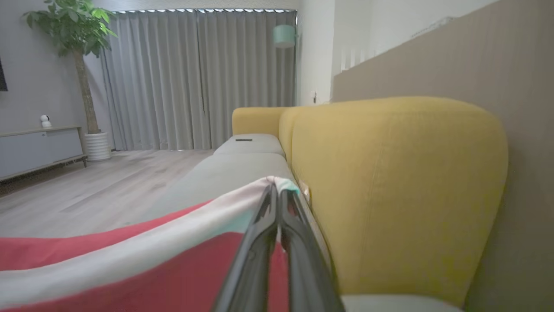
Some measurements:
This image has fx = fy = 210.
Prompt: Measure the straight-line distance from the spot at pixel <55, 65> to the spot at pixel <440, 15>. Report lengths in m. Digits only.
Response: 3.80

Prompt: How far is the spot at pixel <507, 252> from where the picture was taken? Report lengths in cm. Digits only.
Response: 41

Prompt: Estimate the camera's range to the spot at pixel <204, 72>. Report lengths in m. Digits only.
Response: 3.35

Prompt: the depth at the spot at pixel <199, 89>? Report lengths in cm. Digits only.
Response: 341

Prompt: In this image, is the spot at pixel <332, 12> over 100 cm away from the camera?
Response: yes

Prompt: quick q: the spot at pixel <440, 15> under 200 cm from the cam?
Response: yes

